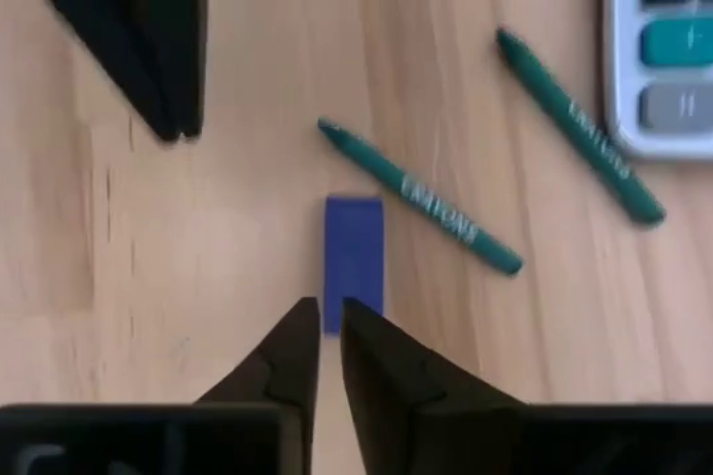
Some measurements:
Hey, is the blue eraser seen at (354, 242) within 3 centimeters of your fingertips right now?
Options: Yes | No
No

